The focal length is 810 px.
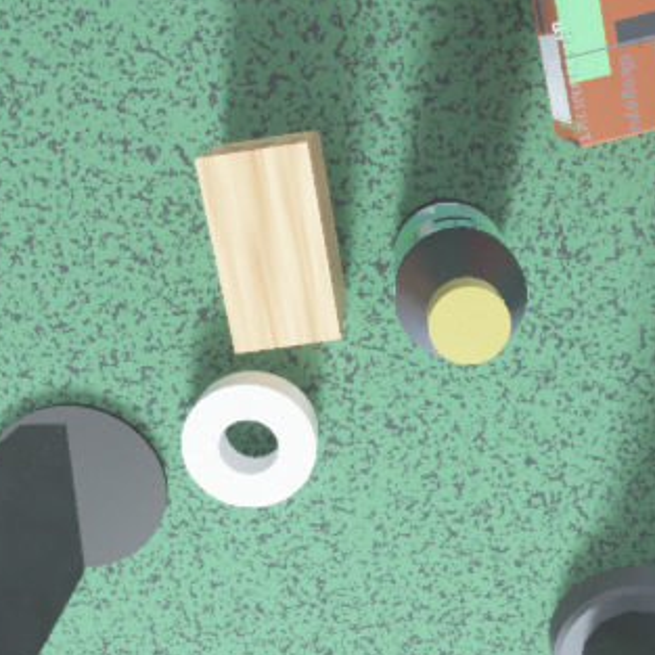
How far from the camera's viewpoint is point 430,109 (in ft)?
1.262

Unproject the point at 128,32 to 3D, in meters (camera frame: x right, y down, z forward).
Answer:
(-0.093, -0.140, 0.384)

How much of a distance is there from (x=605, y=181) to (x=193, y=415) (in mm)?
239

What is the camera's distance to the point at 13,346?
440mm

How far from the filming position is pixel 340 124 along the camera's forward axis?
390 millimetres

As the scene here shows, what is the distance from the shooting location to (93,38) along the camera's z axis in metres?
0.386

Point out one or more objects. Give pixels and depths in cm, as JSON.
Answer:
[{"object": "coaster", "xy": [107, 480], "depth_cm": 45.7}, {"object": "block", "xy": [275, 241], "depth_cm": 35.0}, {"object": "bottle", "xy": [457, 281], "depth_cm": 29.8}]

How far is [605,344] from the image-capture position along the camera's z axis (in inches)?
16.39

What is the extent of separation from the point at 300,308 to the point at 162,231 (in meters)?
0.098

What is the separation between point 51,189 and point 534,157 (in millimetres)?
240

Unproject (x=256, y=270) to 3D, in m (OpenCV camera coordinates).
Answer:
(-0.030, -0.025, 0.355)

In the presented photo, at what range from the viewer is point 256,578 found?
0.476 metres

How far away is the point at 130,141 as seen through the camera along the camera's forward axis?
0.401m

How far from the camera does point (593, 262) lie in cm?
40.3
